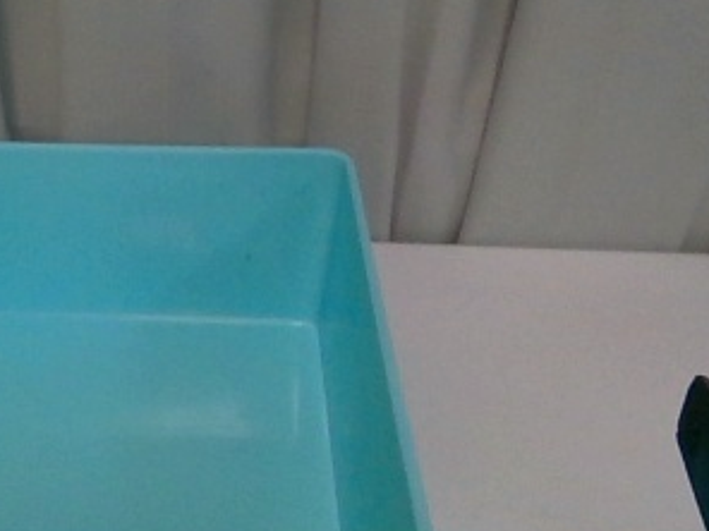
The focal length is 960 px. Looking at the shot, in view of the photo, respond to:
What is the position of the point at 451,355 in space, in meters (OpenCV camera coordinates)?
(0.049, 0.046, 0.520)

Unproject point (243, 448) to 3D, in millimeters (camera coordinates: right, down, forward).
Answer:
(-51, 83, 440)

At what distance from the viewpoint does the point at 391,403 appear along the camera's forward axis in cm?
31.9

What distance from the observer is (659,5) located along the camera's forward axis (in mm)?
504

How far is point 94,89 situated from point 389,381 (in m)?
0.270

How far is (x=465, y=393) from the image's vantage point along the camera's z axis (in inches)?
19.55

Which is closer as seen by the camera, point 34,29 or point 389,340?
point 389,340

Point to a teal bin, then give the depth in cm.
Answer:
(377, 393), 34.4 cm

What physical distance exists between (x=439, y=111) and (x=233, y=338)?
0.171 meters

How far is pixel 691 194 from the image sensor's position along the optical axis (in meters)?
0.592

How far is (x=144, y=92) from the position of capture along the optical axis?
50.9 centimetres

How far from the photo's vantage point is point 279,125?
541 mm

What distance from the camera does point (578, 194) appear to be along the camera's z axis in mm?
587

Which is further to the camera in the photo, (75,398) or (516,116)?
(516,116)

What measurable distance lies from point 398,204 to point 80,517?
0.905ft

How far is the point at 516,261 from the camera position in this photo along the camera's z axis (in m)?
0.600

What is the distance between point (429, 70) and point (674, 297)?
0.197m
